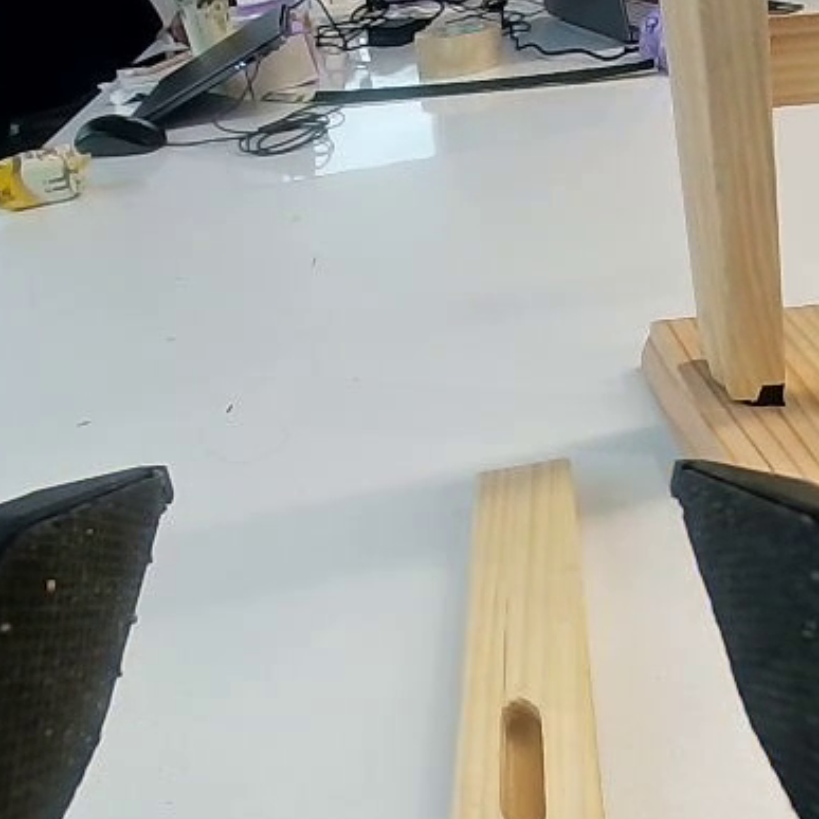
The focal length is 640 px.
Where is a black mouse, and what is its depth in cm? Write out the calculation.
Position in the image: (113, 134)
Edges: (76, 138), (163, 131)
Apparent size = √((163 − 76)² + (138 − 131)²) = 87 px
Physical size ≈ 9.9 cm
Depth = focal length × physical size / apparent size = 640 × 9.9 / 87 = 72.8 cm
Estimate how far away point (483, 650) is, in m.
0.176
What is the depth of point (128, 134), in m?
0.702
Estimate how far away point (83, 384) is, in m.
0.347
